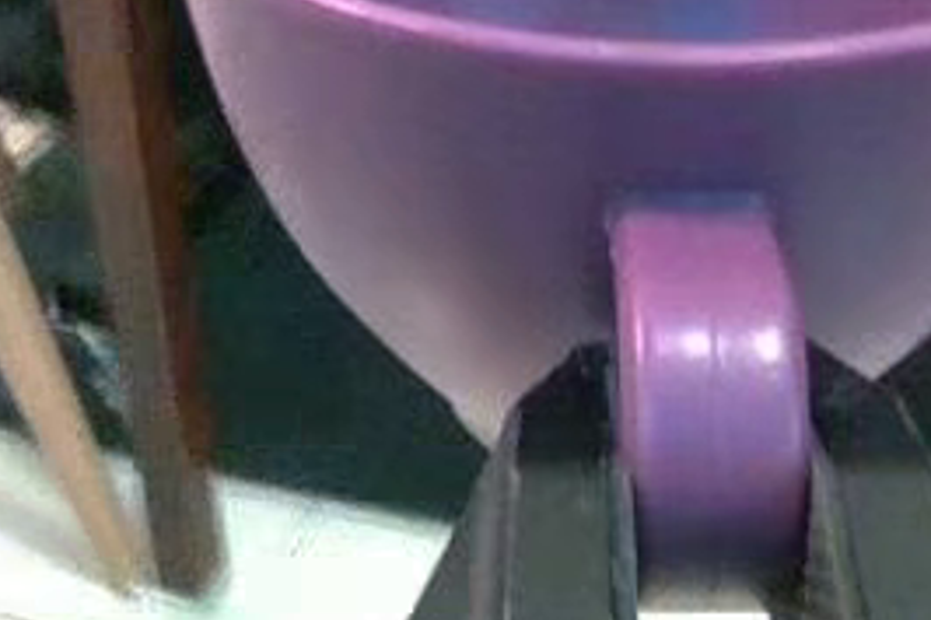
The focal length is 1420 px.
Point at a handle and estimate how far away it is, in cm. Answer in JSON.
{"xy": [715, 432], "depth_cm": 8.7}
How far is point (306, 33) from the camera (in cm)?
10.5
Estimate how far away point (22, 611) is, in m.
1.006
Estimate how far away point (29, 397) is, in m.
0.909
